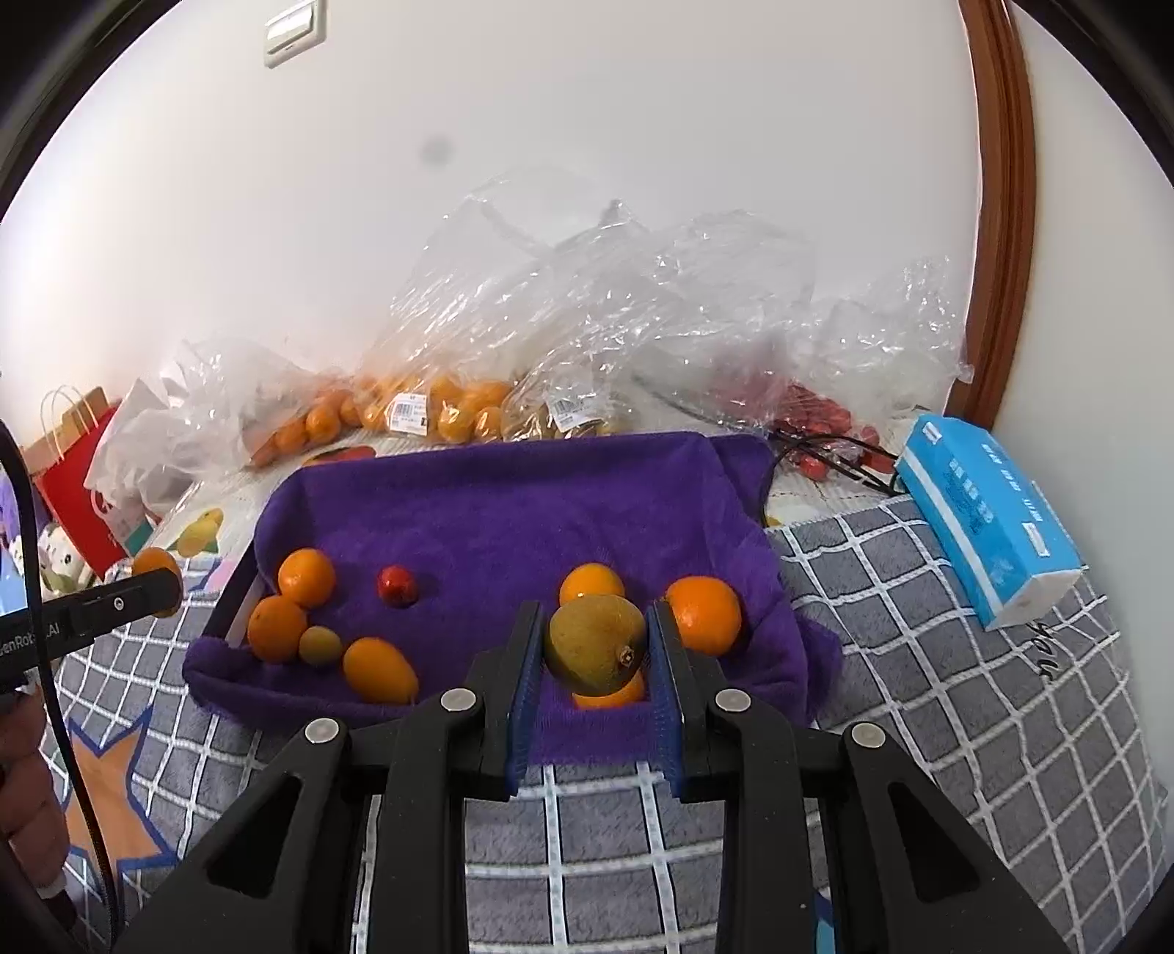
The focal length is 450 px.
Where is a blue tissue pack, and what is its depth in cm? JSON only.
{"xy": [960, 494], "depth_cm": 22.6}
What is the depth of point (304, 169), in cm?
31.8
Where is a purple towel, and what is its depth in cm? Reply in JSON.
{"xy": [491, 525], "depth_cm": 30.3}
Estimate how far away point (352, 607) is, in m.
0.248
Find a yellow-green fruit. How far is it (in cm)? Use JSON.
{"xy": [596, 637], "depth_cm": 10.3}
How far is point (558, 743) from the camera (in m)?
0.168
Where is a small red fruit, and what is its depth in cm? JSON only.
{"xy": [397, 588], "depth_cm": 24.0}
